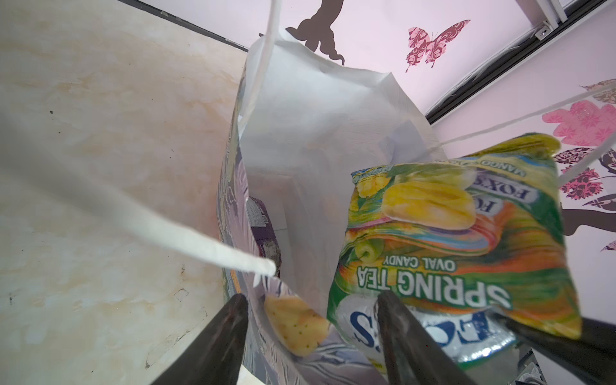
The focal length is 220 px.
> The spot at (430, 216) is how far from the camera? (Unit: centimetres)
Estimated at 12.6 centimetres.
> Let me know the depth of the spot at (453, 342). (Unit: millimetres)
Its depth is about 101 millimetres.
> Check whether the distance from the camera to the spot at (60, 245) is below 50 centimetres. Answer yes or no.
Yes.
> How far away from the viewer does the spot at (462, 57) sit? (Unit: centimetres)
I'd estimate 70.7 centimetres.
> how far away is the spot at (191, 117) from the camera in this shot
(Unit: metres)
Roughly 0.372 metres from the viewpoint.
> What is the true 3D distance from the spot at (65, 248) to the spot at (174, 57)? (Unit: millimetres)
It comes to 332 millimetres.
